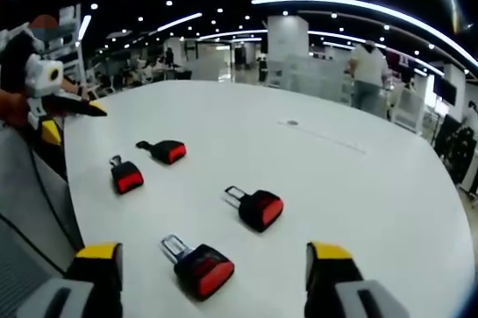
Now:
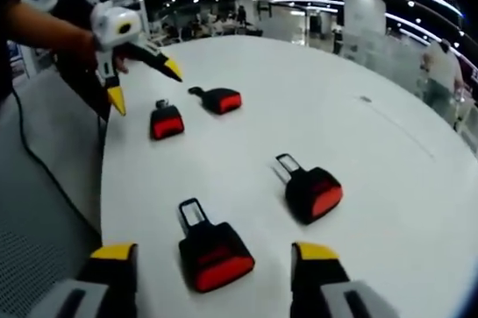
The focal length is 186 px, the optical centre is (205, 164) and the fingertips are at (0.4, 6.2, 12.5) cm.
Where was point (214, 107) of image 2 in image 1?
[164, 158]
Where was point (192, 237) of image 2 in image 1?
[182, 260]
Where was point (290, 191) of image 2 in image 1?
[242, 212]
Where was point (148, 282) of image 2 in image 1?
[158, 303]
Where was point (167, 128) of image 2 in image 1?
[129, 183]
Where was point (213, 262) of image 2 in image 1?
[205, 271]
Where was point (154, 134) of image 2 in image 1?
[119, 189]
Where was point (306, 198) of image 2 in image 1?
[256, 213]
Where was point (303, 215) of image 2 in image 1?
[256, 226]
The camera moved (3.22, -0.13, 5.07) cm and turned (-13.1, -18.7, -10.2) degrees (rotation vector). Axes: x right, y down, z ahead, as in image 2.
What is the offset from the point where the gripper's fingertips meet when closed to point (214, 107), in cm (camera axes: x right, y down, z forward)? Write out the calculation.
In image 1: (164, 158)
Lens distortion: too large to triangulate
Estimated depth ≈ 31.1 cm
Right of the camera ≈ 1.6 cm
Down from the camera ≈ -9.9 cm
From the fingertips = (right, down, depth) − fingertips = (1.6, -9.9, 31.1) − (0.4, 6.2, 12.5) = (1.2, -16.1, 18.6) cm
Is that point where the fingertips would close? no
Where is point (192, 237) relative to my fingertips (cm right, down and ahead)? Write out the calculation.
In image 1: (182, 260)
Lens distortion: too large to triangulate
Estimated depth ≈ 13.6 cm
Right of the camera ≈ -1.0 cm
Down from the camera ≈ 5.7 cm
From the fingertips = (right, down, depth) − fingertips = (-1.0, 5.7, 13.6) − (0.4, 6.2, 12.5) = (-1.4, -0.5, 1.1) cm
Is that point where the fingertips would close? maybe
